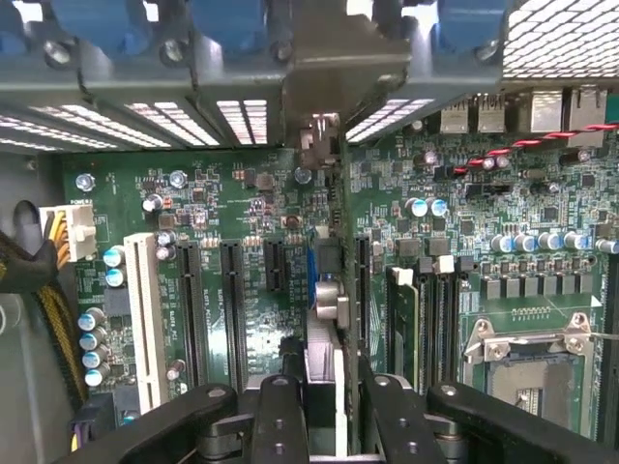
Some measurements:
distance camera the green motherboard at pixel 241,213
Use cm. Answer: 18.4
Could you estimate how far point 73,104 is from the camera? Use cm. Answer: 8.2
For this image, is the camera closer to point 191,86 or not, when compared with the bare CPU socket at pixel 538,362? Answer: Yes
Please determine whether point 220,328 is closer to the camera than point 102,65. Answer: No
